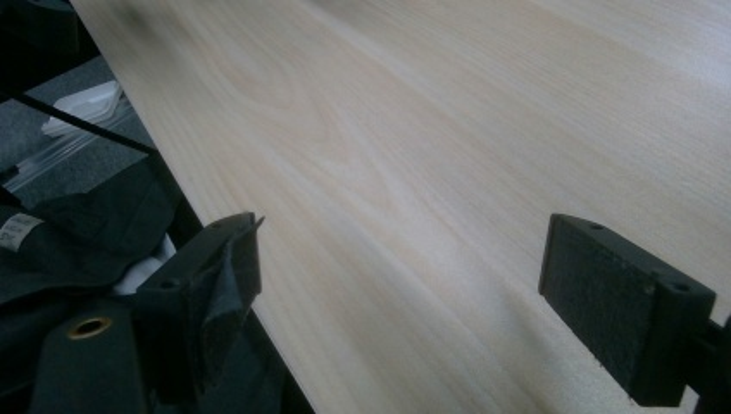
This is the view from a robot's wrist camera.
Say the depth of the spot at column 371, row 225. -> 0.142 metres.
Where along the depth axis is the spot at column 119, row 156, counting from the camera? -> 1.123 metres.
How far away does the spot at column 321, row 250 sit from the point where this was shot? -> 0.140 metres.
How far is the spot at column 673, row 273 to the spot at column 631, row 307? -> 0.009 metres.
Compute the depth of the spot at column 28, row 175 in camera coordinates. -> 1.159 metres.
